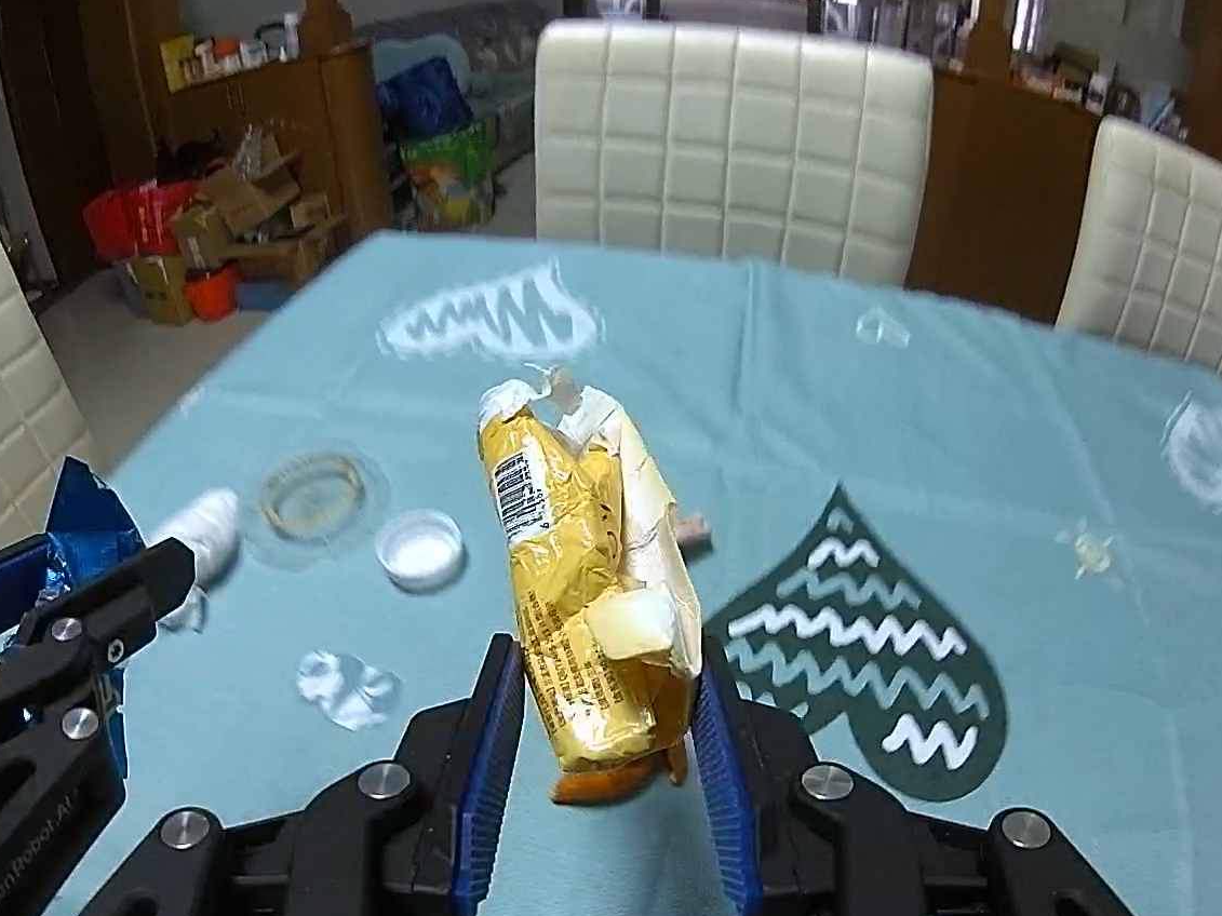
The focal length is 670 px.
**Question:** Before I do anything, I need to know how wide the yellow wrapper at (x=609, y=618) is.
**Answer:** 3.3 cm

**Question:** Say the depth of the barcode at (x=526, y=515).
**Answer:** 13.2 cm

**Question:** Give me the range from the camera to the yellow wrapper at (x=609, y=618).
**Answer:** 11.4 cm

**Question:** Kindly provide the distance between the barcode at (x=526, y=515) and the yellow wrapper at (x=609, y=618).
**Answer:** 3.0 cm

